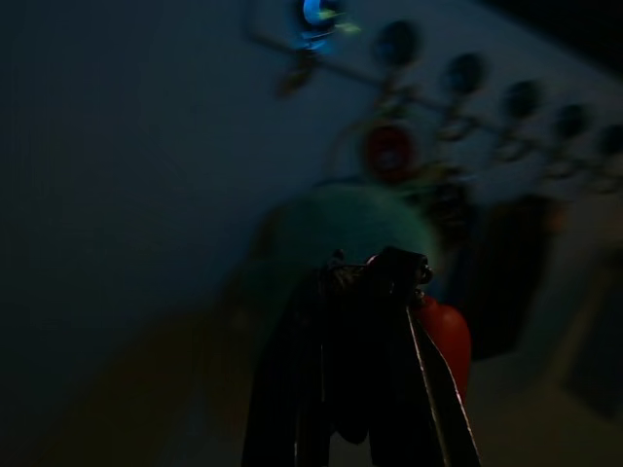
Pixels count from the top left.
Measured from the camera, is the point at (406, 332) farther than the red charm at (447, 336)?
Answer:
No.
Straight-line distance, the point at (391, 113) to the point at (406, 332)? Reply in plain English.
Answer:
157 millimetres or so.
What's the distance from my viewpoint to the point at (334, 255)? Reply in plain English.
Answer:
The point at (334, 255) sits about 118 millimetres away.
Report the point-to-point distance between the red charm at (447, 336) and the point at (535, 176). Reply in plain English.
Answer:
Around 199 millimetres.
